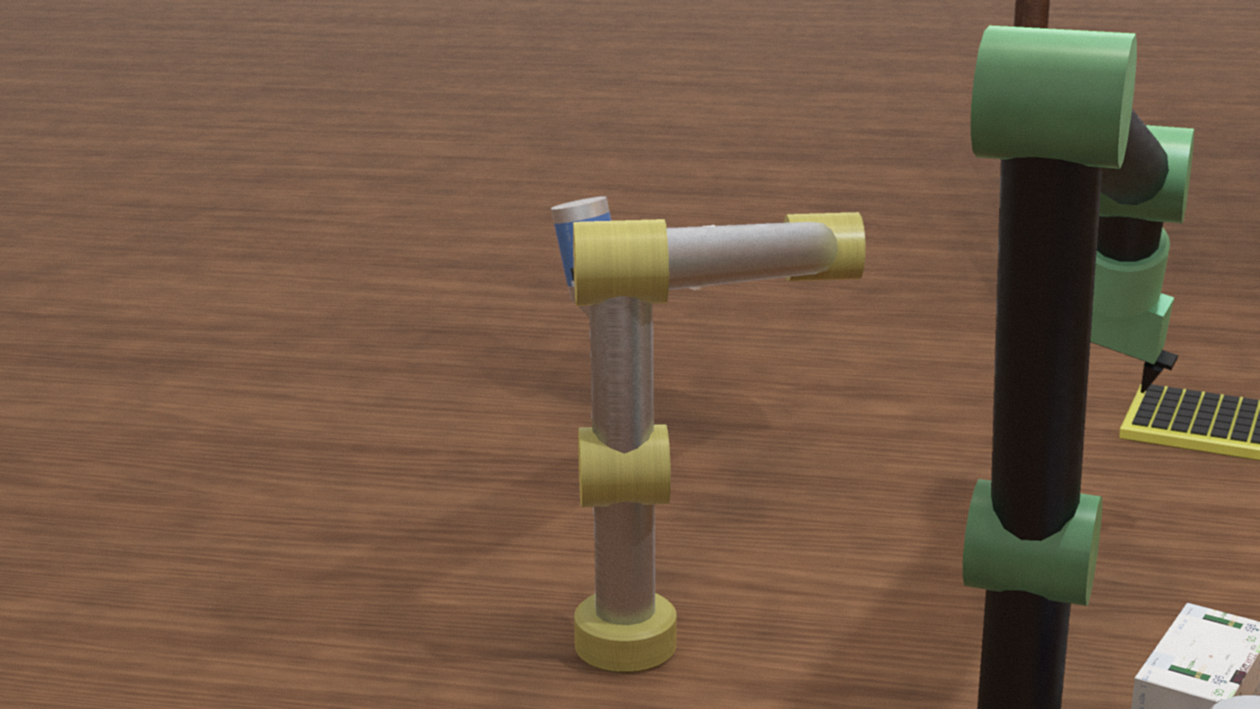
Q: How far does the spot at pixel (567, 630) lie from the point of view of this shot?
A: Approx. 1.40 meters.
Q: Which object has the greater depth, the spot at pixel (313, 654) or the spot at pixel (580, 355)?
A: The spot at pixel (580, 355).
Q: need distance the spot at pixel (580, 355) to the spot at pixel (590, 538)
A: Approx. 0.46 meters.
Q: Quick one: depth of the spot at pixel (1029, 308)?
A: Approx. 0.99 meters.
